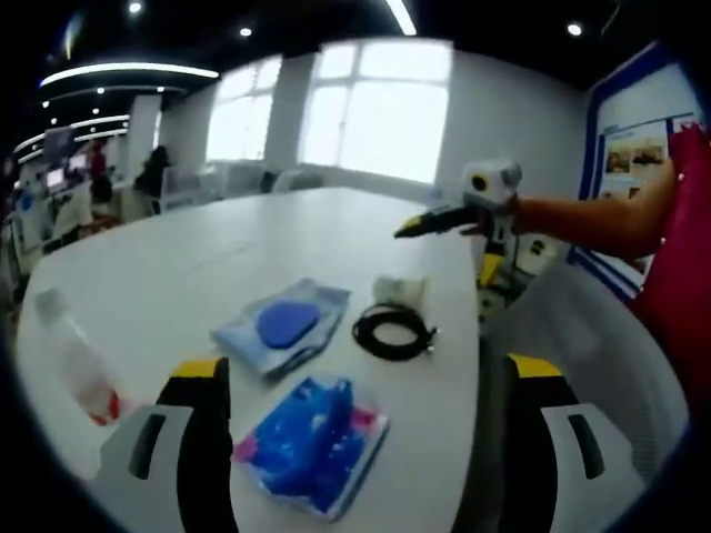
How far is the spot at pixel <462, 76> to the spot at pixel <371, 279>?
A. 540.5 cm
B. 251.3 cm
B

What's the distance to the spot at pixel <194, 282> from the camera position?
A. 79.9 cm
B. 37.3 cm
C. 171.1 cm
B

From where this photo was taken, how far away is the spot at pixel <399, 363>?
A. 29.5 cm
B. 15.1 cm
A

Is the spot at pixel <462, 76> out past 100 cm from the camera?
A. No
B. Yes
B

